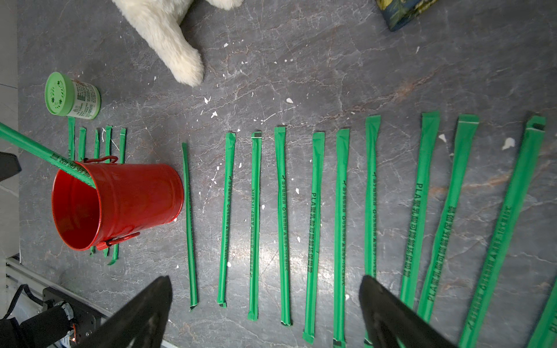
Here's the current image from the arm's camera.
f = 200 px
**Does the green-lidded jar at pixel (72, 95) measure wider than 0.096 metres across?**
no

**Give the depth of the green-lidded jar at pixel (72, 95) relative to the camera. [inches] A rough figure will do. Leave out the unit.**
13

